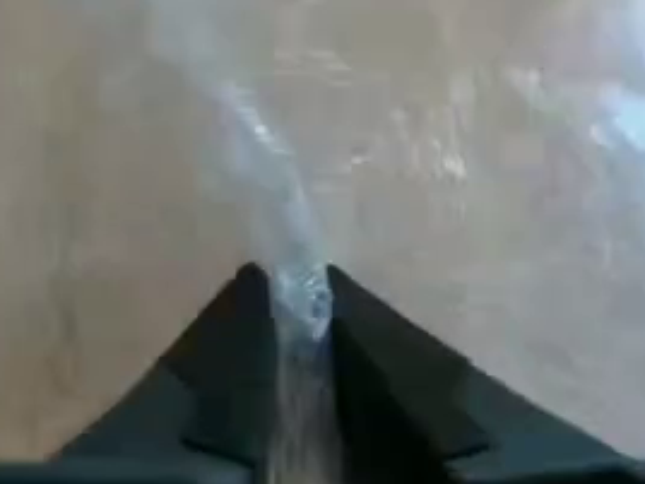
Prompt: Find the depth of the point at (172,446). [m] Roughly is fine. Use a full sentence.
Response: The distance from the camera to the point at (172,446) comes out to 0.06 m.

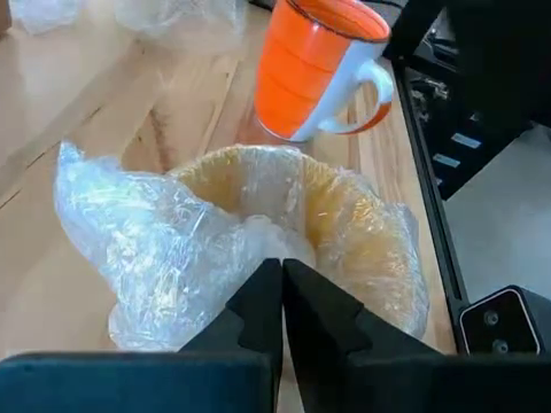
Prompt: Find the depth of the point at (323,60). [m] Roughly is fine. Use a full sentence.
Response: The distance from the camera to the point at (323,60) comes out to 0.27 m.

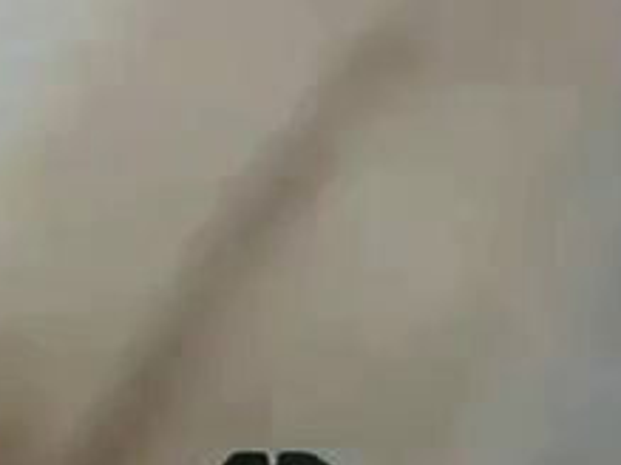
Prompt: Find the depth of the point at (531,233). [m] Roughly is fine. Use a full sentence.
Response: The distance from the camera to the point at (531,233) comes out to 0.25 m.

